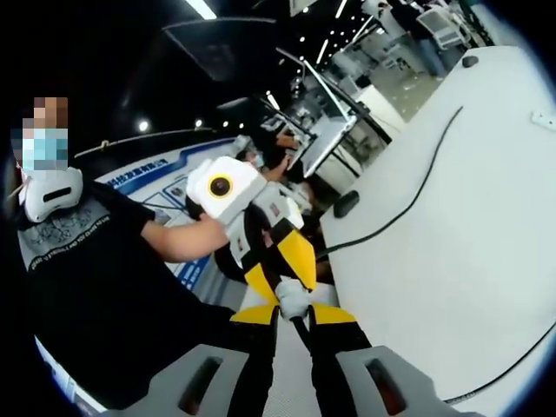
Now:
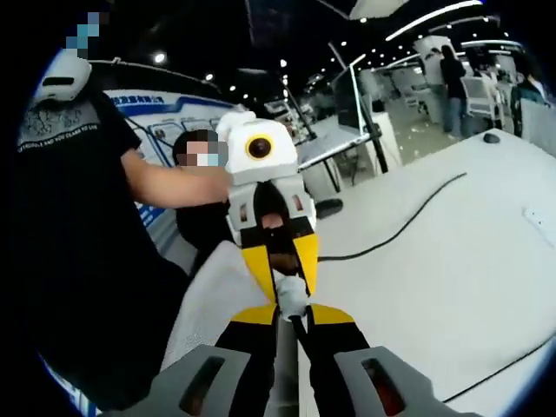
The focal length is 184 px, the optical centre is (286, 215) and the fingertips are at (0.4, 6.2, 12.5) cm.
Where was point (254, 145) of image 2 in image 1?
[214, 187]
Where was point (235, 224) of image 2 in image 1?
[237, 256]
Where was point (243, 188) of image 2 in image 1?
[234, 222]
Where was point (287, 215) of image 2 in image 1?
[269, 226]
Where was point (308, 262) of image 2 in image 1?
[297, 261]
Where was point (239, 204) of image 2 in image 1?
[236, 238]
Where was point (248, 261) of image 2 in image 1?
[251, 282]
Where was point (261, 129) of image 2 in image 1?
[213, 170]
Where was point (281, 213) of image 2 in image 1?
[265, 227]
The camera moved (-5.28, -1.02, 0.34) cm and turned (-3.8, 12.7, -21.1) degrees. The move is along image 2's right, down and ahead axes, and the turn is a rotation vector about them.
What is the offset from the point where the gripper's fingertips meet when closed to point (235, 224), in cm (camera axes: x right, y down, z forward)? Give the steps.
Same point in image 1: (237, 256)
Lens distortion: small
Corrected for the turn = (237, 256) rotated by (3.8, -12.7, 21.1) degrees = (181, 217)
Shift in x = 181 - 235 = -54 px
Pixels from centre = 181 - 286 = -105 px
Depth = (focal length * move right - pixels from centre * move ahead) / shift = (184 * (-5.28) - (-105) * 0.34) / (-54) = (-971.52 - (-35.7)) / (-54) = -935.82 / (-54) = 17.3 cm
Right of the camera = (x - centre x) * depth / focal length = (235 - 286) * 17.3 / 184 = -4.8 cm
Down from the camera = (y - centre y) * depth / focal length = (224 - 215) * 17.3 / 184 = 0.8 cm
Offset = (right, down, depth) - fingertips = (-4.8, 0.8, 17.3) - (0.4, 6.2, 12.5) = (-5.2, -5.4, 4.8) cm
Between the fingers? no
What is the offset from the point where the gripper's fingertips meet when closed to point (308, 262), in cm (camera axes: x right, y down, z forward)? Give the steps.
Same point in image 1: (297, 261)
Lens distortion: small
Corrected for the turn = (297, 261) rotated by (3.8, -12.7, 21.1) degrees = (242, 243)
Shift in x = 242 - 308 = -66 px
Pixels from centre = 242 - 286 = -44 px
Depth = (focal length * move right - pixels from centre * move ahead) / shift = (184 * (-5.28) - (-44) * 0.34) / (-66) = (-971.52 - (-14.96)) / (-66) = -956.56 / (-66) = 14.5 cm
Right of the camera = (x - centre x) * depth / focal length = (308 - 286) * 14.5 / 184 = 1.7 cm
Down from the camera = (y - centre y) * depth / focal length = (262 - 215) * 14.5 / 184 = 3.7 cm
Offset = (right, down, depth) - fingertips = (1.7, 3.7, 14.5) - (0.4, 6.2, 12.5) = (1.3, -2.5, 2.0) cm
Between the fingers? no
